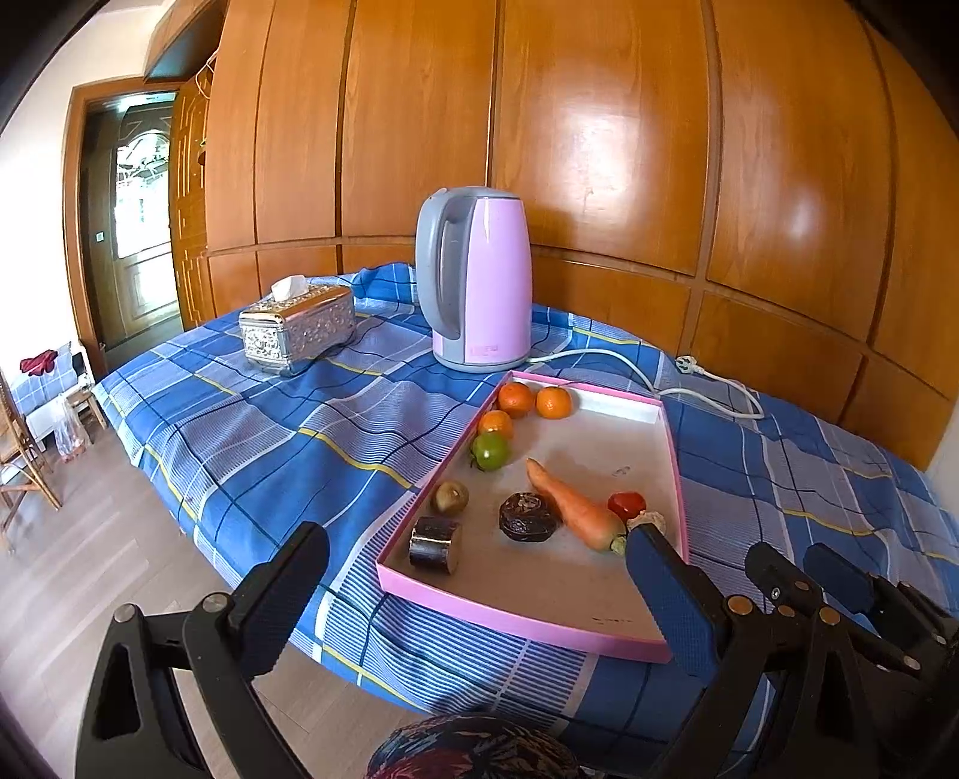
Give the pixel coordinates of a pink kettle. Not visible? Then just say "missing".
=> (480, 288)
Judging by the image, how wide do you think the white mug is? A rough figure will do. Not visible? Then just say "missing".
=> missing
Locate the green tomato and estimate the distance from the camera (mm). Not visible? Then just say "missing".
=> (490, 451), 311 mm
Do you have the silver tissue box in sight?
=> yes
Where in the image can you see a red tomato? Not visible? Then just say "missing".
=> (627, 502)
